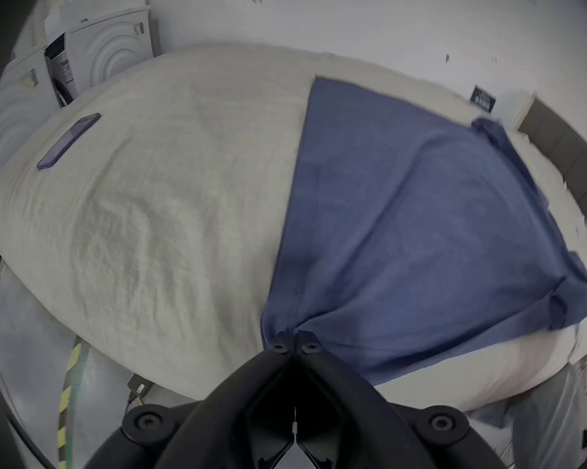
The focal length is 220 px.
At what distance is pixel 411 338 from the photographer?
0.435ft

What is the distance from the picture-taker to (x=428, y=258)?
0.167 metres

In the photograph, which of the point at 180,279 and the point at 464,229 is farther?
the point at 464,229

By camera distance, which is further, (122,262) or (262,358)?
(122,262)

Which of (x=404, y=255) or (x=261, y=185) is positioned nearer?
(x=404, y=255)

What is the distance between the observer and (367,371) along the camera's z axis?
0.121m

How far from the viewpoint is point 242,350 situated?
12.0cm

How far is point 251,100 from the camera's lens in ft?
0.965

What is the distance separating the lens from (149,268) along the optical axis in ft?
0.450

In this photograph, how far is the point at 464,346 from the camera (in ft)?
0.435

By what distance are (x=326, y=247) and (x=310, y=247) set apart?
0.012m

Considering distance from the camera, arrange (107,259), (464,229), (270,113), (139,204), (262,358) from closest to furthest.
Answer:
(262,358), (107,259), (139,204), (464,229), (270,113)

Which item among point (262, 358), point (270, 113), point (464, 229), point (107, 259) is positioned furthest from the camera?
point (270, 113)

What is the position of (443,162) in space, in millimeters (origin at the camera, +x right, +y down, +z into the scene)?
(221, -108, 258)

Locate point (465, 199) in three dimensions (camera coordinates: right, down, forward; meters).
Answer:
(0.223, -0.046, 0.221)

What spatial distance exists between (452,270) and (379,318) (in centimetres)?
9.6

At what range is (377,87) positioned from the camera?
1.391 feet

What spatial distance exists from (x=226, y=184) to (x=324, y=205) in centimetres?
9.0

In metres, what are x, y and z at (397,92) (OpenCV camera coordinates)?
(0.266, -0.367, 0.434)

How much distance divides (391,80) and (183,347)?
2.594 ft

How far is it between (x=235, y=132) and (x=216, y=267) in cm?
17.6

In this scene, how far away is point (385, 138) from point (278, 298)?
0.840 feet

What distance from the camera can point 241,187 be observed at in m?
0.188
